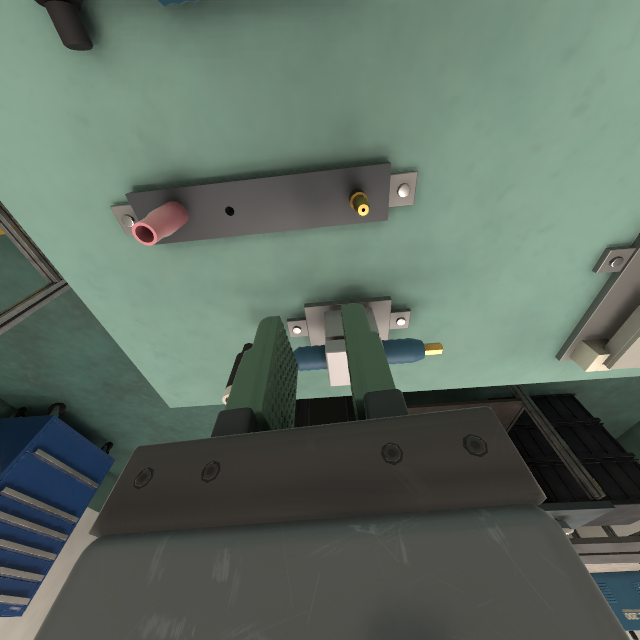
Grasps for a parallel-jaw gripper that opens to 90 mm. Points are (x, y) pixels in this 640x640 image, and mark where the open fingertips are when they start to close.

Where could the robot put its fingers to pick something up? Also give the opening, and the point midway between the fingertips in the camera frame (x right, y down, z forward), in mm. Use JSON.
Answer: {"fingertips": [[236, 160], [258, 244]], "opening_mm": 63, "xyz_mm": [-58, -92, 204]}

